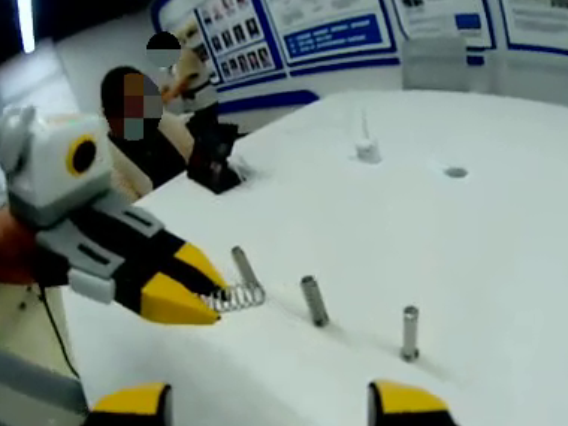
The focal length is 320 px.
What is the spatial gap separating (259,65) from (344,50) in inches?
42.98

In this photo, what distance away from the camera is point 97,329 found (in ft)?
1.220

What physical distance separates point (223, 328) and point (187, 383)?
7.5cm

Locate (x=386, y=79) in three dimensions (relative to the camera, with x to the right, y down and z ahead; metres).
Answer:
(0.795, -1.042, 2.199)

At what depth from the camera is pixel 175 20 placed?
3506 millimetres

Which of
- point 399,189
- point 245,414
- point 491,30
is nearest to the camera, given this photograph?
point 245,414

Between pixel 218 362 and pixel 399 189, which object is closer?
pixel 218 362

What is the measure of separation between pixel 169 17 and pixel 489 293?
470.4cm

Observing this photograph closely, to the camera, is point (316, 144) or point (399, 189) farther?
point (316, 144)

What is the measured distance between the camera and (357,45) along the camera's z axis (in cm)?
217.5

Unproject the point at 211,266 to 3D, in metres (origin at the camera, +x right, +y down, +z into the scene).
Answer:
(-0.048, 0.035, 0.202)

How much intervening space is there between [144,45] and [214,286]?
5.063 meters

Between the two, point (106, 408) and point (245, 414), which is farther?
point (245, 414)

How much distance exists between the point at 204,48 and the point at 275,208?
3.749 meters

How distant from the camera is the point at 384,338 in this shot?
0.831 feet

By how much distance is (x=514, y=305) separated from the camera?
0.228 meters

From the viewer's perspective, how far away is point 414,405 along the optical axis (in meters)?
0.080

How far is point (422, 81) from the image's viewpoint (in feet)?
5.571

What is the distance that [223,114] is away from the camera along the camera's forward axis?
4009 mm

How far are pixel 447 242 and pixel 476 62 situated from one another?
76.49 inches

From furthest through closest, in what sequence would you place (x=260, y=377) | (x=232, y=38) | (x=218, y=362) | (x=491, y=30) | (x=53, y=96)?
1. (x=53, y=96)
2. (x=232, y=38)
3. (x=491, y=30)
4. (x=218, y=362)
5. (x=260, y=377)

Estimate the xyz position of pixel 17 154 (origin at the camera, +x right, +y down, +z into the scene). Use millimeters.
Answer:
(-160, -40, 137)

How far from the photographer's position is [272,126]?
101.5 cm
